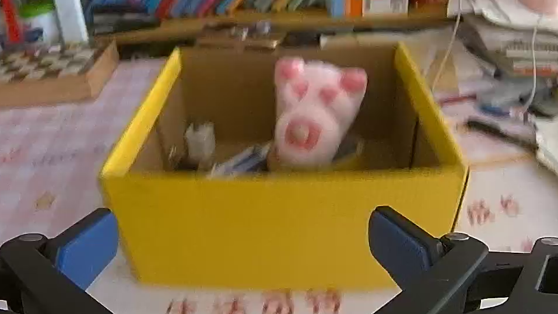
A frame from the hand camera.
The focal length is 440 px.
Guess how far the pink pig plush is from the lens. Measure in m.
0.365 m

When you look at this photo, can you tell me which of the two, the yellow box near (x=189, y=230) or the wooden chessboard box near (x=76, y=72), is positioned farther away from the camera that took it?
the wooden chessboard box

how wide is the pink pig plush, more than 0.04 m? Return a boolean.
true

Can you estimate how far the pink pig plush near (x=319, y=98) is from the yellow box near (x=189, y=230), in m?
0.160 m

